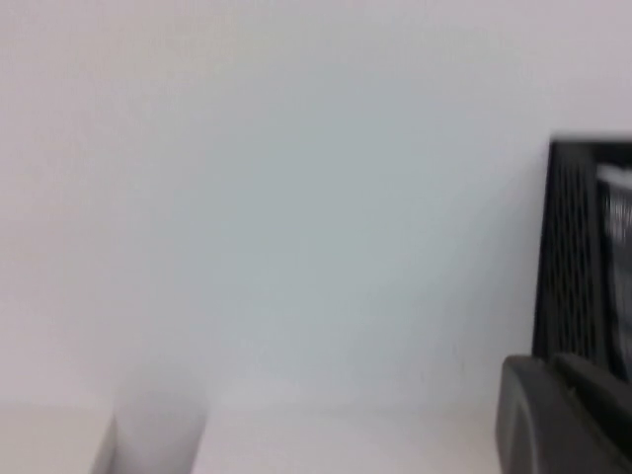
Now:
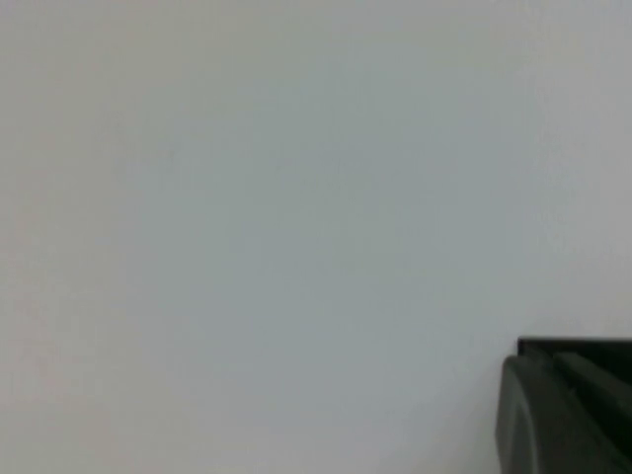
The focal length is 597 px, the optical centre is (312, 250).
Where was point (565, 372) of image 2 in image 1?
on the gripper
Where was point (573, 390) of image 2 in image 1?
on the gripper
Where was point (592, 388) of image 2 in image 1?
on the gripper
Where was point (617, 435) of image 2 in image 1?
on the gripper
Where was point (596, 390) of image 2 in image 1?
on the gripper
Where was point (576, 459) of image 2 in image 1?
on the gripper
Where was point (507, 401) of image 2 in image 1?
on the gripper
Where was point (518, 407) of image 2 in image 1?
on the gripper
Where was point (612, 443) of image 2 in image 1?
on the gripper
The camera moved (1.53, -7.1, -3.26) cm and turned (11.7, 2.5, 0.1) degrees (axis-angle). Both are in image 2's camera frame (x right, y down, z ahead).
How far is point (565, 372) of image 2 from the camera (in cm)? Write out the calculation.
Same point in image 1: it moves with the camera, so can't triangulate
Estimated depth ≈ 10.2 cm
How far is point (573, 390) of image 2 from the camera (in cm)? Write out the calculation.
Same point in image 1: it moves with the camera, so can't triangulate
Estimated depth ≈ 9.7 cm
